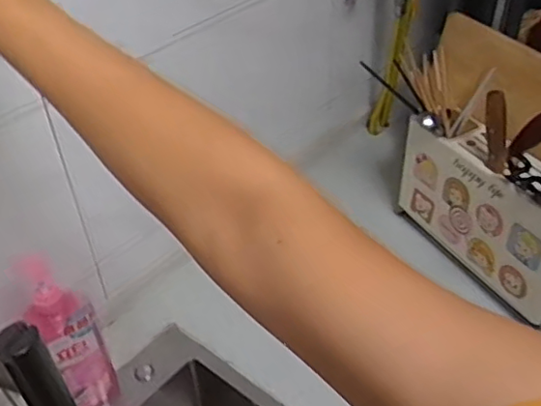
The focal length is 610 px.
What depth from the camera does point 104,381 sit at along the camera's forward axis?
96.5 cm

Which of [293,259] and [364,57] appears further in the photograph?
[364,57]

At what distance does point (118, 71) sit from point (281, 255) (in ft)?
0.514

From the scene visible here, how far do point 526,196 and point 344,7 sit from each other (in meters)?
0.543

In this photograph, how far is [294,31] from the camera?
1175 millimetres

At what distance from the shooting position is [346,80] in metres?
1.271

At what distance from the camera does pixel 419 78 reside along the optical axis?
3.091 ft

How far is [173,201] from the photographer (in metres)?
0.361

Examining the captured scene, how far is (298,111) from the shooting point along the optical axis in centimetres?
123.7

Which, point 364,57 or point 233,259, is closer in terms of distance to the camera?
point 233,259

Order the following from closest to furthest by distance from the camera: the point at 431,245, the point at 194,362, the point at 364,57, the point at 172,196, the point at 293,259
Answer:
the point at 293,259, the point at 172,196, the point at 194,362, the point at 431,245, the point at 364,57

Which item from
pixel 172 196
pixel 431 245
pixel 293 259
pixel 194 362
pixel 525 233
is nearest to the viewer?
pixel 293 259

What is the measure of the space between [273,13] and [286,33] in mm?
45

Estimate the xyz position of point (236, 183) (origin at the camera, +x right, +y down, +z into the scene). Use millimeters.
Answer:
(-19, -11, 346)

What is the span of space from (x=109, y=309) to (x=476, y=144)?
0.657m

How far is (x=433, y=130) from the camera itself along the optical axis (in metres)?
0.957

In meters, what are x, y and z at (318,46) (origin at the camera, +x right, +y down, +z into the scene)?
(0.094, -0.306, 1.198)

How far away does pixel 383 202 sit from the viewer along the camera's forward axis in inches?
46.15

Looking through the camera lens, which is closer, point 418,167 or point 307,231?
point 307,231

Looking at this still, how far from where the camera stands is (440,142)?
0.959 metres

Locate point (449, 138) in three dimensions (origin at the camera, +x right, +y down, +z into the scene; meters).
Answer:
(0.281, -0.101, 0.947)

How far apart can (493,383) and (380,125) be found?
1.204 meters

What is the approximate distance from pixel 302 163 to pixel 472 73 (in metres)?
0.378
